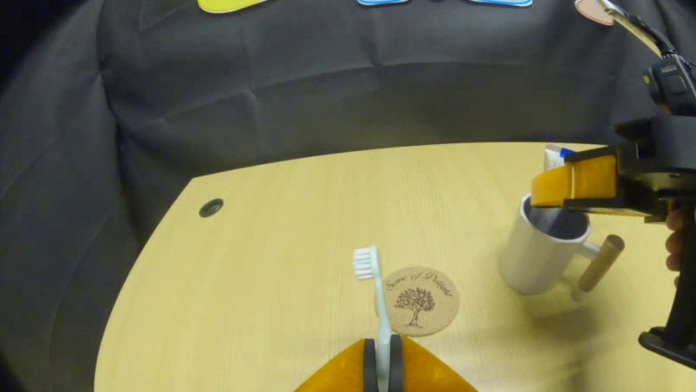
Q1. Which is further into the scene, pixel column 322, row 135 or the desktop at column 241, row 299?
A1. pixel column 322, row 135

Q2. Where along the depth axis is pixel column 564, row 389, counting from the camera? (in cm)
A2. 14.5 cm

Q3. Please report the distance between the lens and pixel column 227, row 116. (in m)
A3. 0.583 m

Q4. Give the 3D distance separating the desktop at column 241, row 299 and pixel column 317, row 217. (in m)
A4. 0.185 m

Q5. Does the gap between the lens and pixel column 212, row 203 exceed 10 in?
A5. yes

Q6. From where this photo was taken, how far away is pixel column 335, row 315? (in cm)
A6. 28.6 cm

